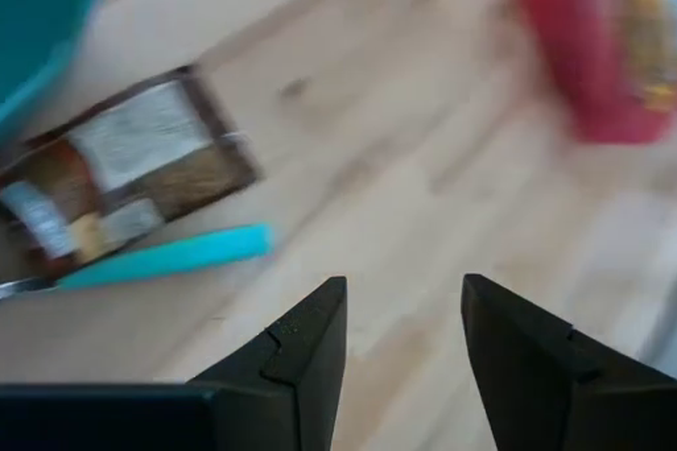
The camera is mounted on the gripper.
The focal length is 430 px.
Q: What move do the gripper fingers need, in their own frame, to reach the brown food packet at [143, 160]? Round it.
A: 0.13 m to the left, 0.01 m up, 0.13 m forward
